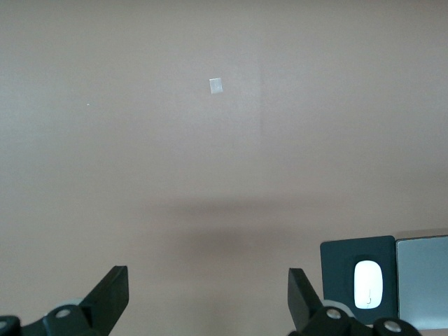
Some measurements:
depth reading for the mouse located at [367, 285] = 0.586 metres
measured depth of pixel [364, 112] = 0.556 metres
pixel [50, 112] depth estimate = 0.587 metres
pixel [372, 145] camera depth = 0.564 metres
